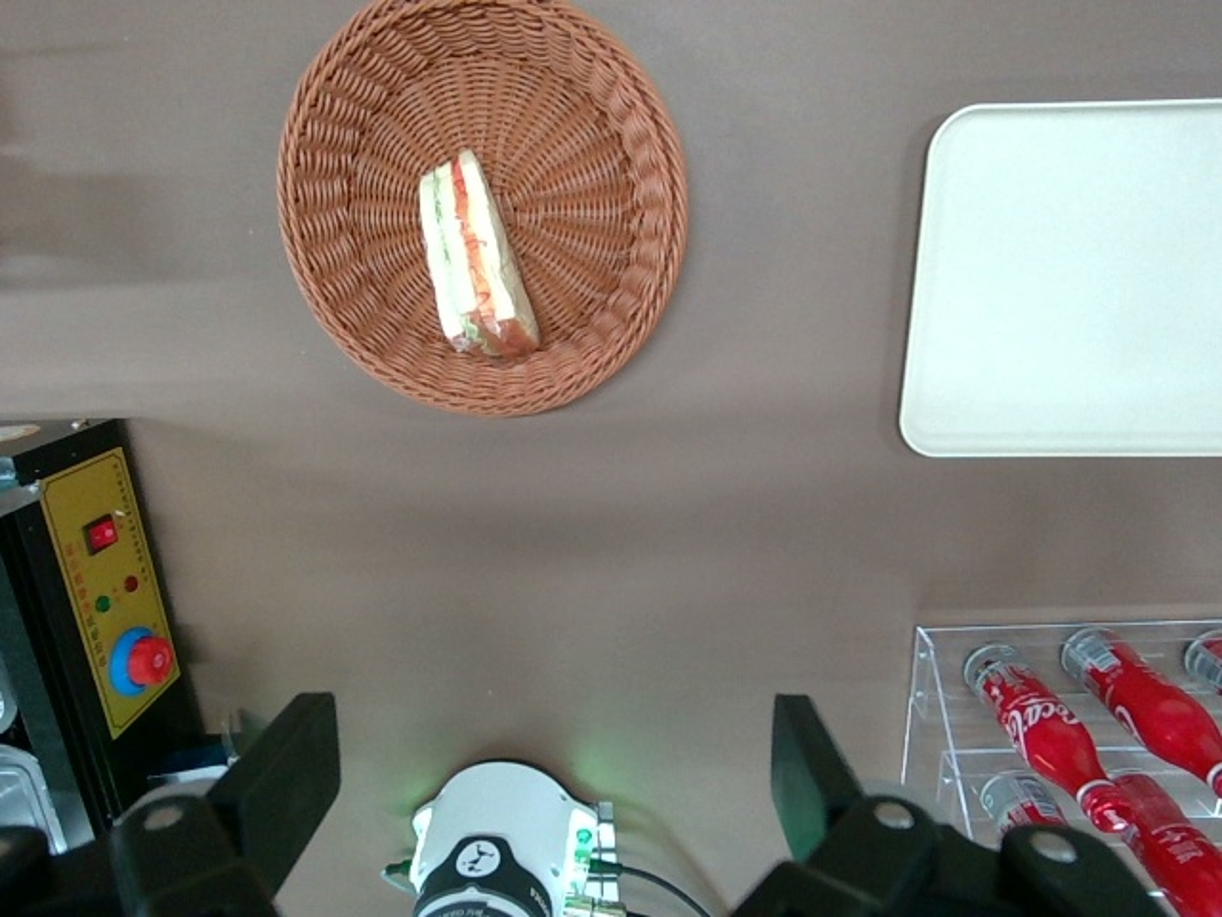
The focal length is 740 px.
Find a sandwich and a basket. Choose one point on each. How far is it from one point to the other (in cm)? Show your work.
Sandwich: at (476, 258), depth ≈ 49.4 cm
Basket: at (611, 287), depth ≈ 57.2 cm
Offset in the image plane ≈ 9.0 cm
Depth offset = 57.2 - 49.4 = 7.8 cm
Distance = √(offset in the image plane² + depth offset²) = √(9.0² + 7.8²) = 11.9 cm
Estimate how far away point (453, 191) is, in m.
0.520
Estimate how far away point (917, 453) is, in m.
0.617
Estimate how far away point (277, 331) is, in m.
0.607
